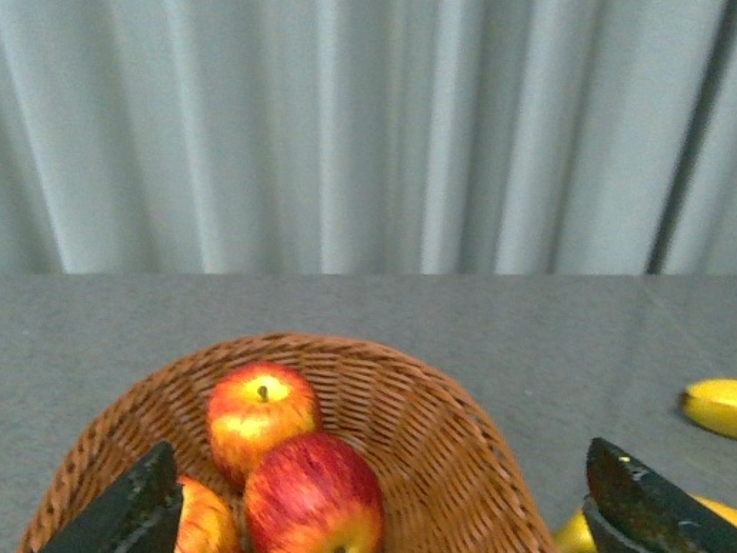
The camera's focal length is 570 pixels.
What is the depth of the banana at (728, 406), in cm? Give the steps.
Real span ≈ 3.9 cm
Edge pixels: (725, 434), (733, 379)
Span in the image = sqrt((733 - 725)^2 + (434 - 379)^2) = 56 px
Depth = focal length * real span / span in the image = 570 * 3.9 / 56 = 39.7 cm
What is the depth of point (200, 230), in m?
0.620
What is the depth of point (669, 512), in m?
0.075
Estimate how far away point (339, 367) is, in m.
0.388
